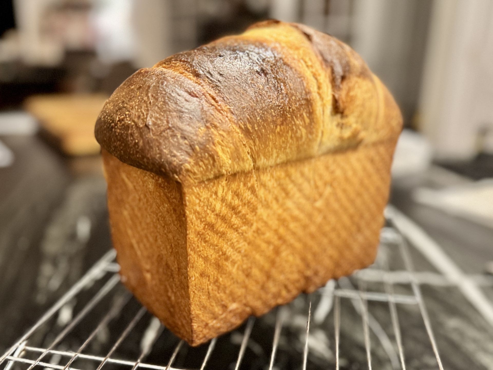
The real-world distance between the loaf of bread near (245, 173) and the surface at (216, 180) is approximately 2 cm.
Measured from the camera, the closer of the loaf of bread and the surface at (13, 241) is the loaf of bread.
Of the wooden cutting board and the surface at (143, 110), the one nearer the lens is the surface at (143, 110).
The surface at (177, 258) is at a depth of 34 cm.
Measured from the camera, the surface at (216, 180) is 33 cm away.
